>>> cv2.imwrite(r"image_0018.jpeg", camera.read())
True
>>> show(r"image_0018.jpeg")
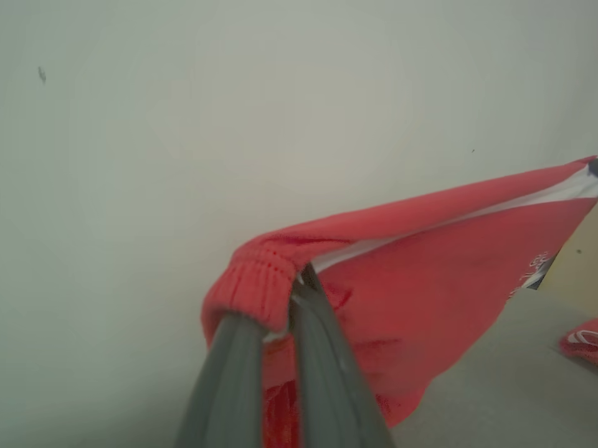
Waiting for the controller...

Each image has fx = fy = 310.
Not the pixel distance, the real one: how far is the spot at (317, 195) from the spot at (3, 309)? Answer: 33.8cm
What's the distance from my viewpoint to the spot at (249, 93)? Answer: 28.5cm
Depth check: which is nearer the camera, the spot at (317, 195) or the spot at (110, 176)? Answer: The spot at (110, 176)
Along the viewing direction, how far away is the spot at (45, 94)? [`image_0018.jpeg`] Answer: 18.4cm
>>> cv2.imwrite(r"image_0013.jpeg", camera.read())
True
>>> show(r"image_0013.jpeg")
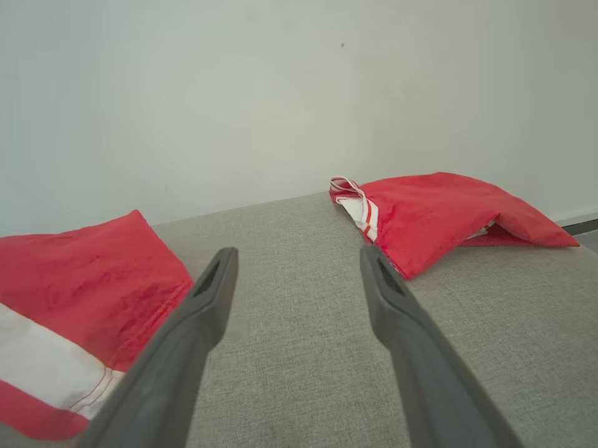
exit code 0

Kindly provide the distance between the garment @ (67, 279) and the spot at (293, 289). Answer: 17.3cm
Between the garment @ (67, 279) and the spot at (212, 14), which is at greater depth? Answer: The spot at (212, 14)
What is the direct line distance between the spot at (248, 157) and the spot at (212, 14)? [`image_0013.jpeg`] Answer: 23.8cm
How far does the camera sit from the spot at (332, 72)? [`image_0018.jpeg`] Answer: 33.6cm
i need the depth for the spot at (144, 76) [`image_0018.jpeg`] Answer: 21.7cm
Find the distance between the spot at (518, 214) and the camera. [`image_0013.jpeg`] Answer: 26.9cm
